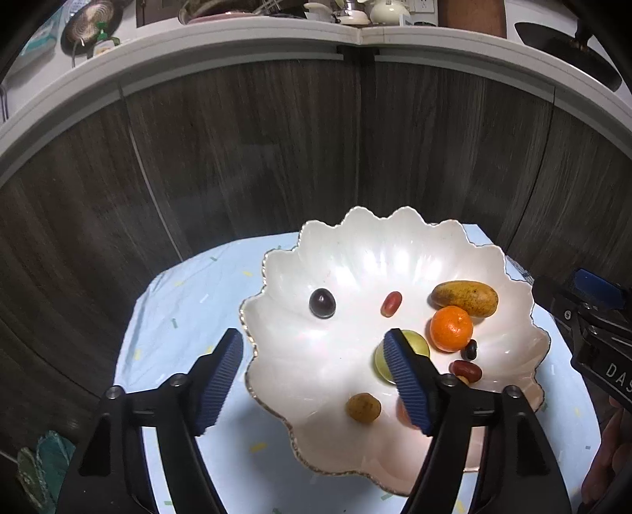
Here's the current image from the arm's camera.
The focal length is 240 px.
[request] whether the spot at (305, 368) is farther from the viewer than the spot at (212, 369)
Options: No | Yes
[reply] Yes
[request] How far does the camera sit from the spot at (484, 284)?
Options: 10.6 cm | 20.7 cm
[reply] 20.7 cm
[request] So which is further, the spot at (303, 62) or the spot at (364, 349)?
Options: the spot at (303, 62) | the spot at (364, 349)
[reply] the spot at (303, 62)
